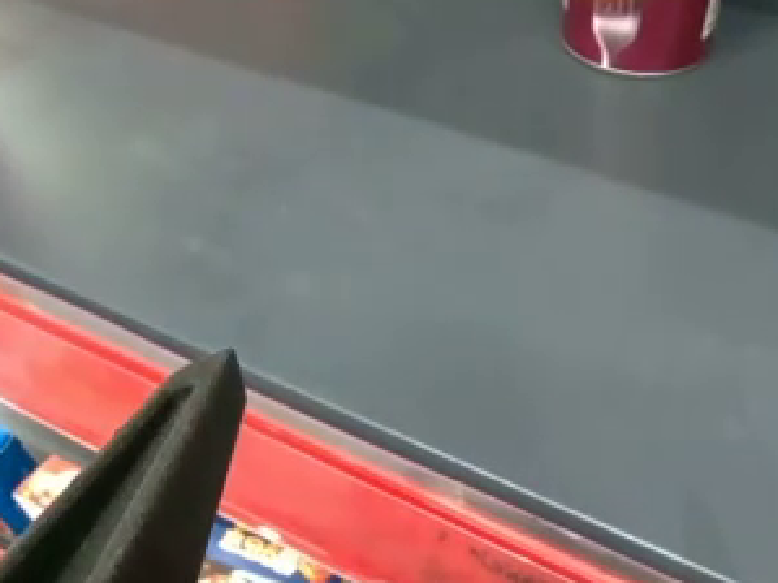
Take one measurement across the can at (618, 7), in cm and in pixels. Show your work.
Real span ≈ 6.7 cm
Edges: (563, 7), (716, 7)
Apparent span = 716 - 563 = 153 px
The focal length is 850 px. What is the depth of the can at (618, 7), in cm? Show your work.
Distance from the camera = focal length * real span / apparent span = 850 * 6.7 / 153 = 37.2 cm
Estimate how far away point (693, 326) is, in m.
0.293
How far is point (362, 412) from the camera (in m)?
0.267
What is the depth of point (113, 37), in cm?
39.4
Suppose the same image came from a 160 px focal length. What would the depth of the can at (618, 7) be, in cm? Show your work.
Distance from the camera = focal length * real span / apparent span = 160 * 6.7 / 153 = 7.0 cm
